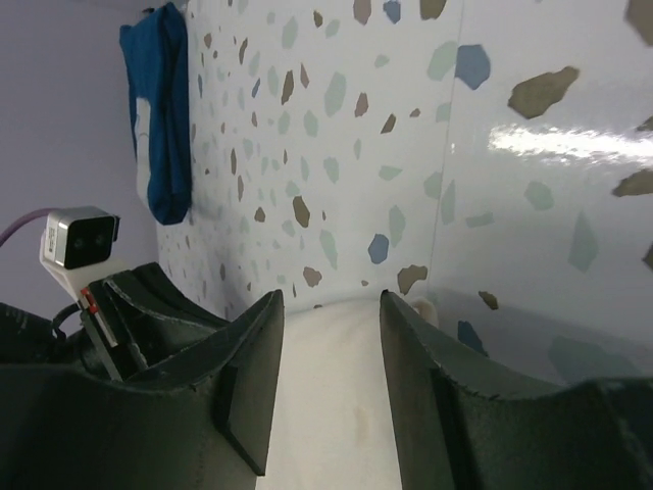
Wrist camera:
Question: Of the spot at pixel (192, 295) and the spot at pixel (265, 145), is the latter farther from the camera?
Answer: No.

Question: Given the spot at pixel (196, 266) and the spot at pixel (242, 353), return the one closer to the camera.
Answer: The spot at pixel (242, 353).

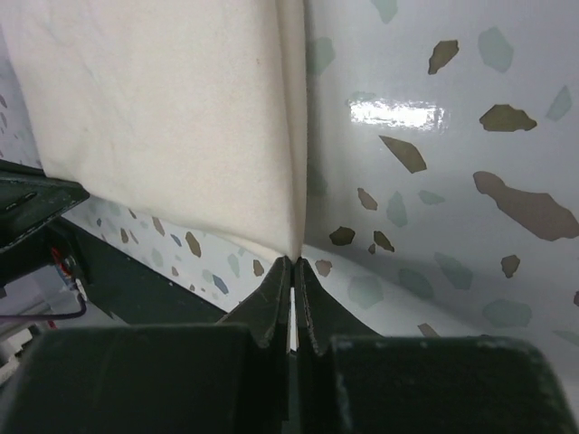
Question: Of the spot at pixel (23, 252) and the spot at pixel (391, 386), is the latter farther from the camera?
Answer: No.

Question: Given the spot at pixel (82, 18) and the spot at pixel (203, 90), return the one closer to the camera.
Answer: The spot at pixel (203, 90).

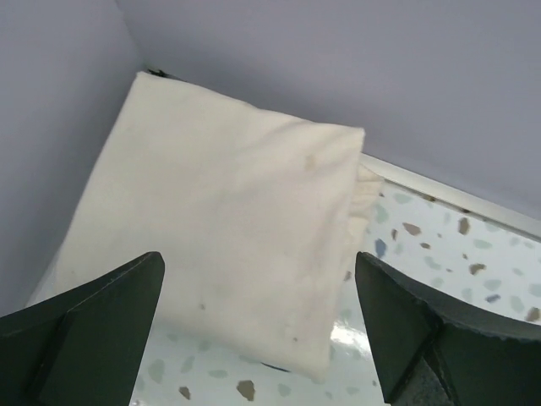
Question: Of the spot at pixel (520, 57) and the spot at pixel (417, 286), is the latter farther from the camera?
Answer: No.

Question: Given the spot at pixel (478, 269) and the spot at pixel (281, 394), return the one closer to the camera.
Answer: The spot at pixel (281, 394).

